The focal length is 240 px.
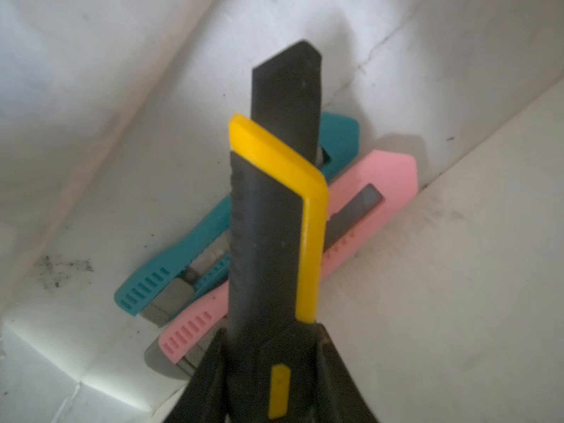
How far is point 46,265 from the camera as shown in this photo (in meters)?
0.11

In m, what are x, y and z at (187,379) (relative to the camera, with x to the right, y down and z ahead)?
(-0.057, 0.094, 0.138)

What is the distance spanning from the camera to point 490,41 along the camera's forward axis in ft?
0.34

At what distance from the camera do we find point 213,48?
85 mm

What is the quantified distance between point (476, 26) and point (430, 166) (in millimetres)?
53

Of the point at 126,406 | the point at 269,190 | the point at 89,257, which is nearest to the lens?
the point at 269,190

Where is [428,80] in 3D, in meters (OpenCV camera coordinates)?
(0.061, -0.052, 0.105)

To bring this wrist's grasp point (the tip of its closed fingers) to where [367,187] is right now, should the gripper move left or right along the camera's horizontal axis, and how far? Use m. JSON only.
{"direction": "right", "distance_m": 0.044}

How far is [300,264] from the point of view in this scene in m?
0.07

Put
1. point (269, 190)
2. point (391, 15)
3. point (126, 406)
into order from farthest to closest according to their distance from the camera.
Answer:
point (126, 406) → point (391, 15) → point (269, 190)

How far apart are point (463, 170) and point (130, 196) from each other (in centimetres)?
16.3

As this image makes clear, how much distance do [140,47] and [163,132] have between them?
0.093 ft

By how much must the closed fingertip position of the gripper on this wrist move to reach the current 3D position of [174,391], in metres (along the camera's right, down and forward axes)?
(-0.069, 0.070, 0.068)

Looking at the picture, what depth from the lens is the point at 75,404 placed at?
144 millimetres

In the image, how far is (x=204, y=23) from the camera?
8.1cm

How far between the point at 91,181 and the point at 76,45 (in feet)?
0.16

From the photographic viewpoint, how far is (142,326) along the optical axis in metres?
0.14

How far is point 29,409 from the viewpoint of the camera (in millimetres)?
129

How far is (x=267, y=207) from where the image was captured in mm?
70

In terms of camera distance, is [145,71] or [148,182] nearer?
[145,71]

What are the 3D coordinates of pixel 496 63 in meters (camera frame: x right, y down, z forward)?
(0.089, -0.058, 0.108)

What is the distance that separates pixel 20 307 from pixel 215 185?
5.05 inches

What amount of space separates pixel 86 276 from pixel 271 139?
0.408 feet

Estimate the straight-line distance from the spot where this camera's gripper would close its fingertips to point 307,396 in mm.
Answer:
24

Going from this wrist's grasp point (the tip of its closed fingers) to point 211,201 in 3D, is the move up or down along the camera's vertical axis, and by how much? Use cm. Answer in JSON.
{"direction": "up", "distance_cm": 5.4}

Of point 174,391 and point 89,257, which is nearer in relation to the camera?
point 89,257

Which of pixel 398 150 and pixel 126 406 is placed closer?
pixel 398 150
